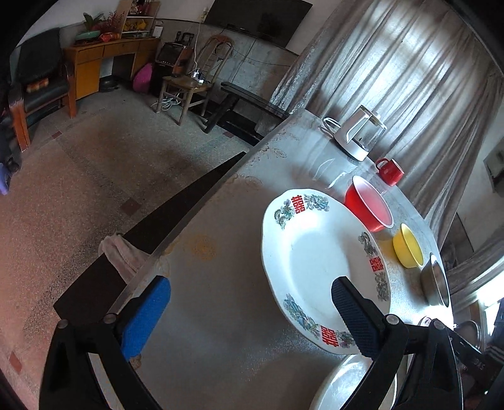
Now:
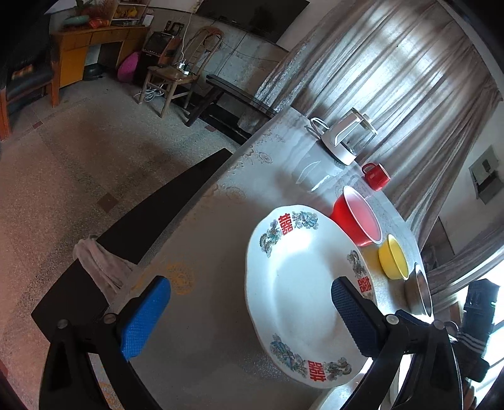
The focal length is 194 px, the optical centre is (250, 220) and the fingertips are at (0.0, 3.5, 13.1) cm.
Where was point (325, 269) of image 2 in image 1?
[338, 248]
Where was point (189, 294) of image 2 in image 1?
[212, 260]
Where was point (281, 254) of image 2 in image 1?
[295, 230]
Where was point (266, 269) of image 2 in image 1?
[281, 239]
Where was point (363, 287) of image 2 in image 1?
[374, 266]
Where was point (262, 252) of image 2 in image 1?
[276, 224]
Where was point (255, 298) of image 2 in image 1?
[270, 260]
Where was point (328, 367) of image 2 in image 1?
[340, 335]
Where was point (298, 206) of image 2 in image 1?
[309, 189]
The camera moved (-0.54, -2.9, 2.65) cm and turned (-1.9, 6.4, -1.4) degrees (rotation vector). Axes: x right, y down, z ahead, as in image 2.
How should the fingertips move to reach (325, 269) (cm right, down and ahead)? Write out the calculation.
Same point in image 1: (338, 248)
Lens distortion: small
With the camera's turn undone = (338, 248) rotated by (1.9, -6.4, 1.4) degrees = (312, 242)
Disparity in y = 242 - 269 = -27 px
Pixels from centre = 242 - 220 = 22 px
Depth = (focal length · move down - pixels from centre · move ahead) / disparity = (194 · (-2.9) - 22 · 2.65) / (-27) = (-562.6 - 58.3) / (-27) = -620.9 / (-27) = 23.0 cm
Right of the camera ≈ 9.7 cm
Down from the camera ≈ 6.4 cm
From the fingertips = (right, down, depth) - fingertips = (9.7, 6.4, 23.0) - (0.0, 3.5, 13.1) = (9.7, 2.9, 9.9) cm
Is that point where the fingertips would close? no
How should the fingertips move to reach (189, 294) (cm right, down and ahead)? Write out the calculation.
Same point in image 1: (212, 260)
Lens distortion: too large to triangulate
Depth ≈ 14.2 cm
Right of the camera ≈ -4.9 cm
Down from the camera ≈ 5.9 cm
From the fingertips = (right, down, depth) - fingertips = (-4.9, 5.9, 14.2) - (0.0, 3.5, 13.1) = (-4.9, 2.4, 1.1) cm
Is that point where the fingertips would close? no
